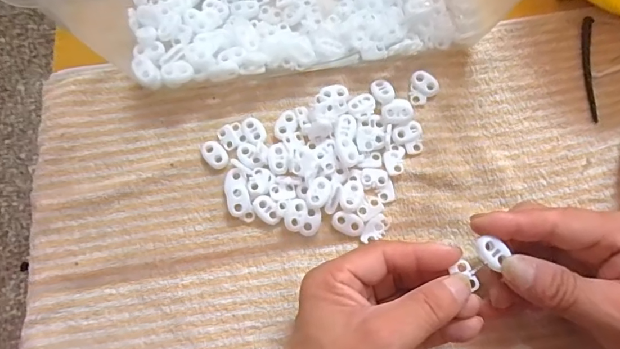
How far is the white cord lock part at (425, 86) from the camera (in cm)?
32.8
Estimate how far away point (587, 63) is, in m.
0.330
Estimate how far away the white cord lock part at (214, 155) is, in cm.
31.7
